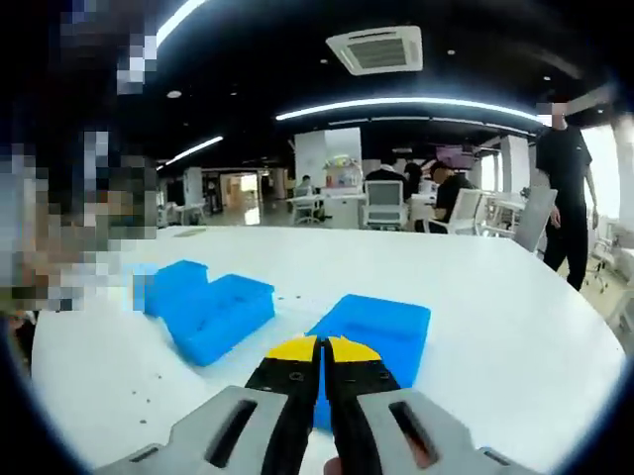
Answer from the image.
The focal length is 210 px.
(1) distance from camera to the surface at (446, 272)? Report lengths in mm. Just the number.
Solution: 456
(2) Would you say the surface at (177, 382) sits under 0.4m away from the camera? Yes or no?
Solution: yes
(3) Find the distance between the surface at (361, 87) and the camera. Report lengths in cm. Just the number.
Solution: 256
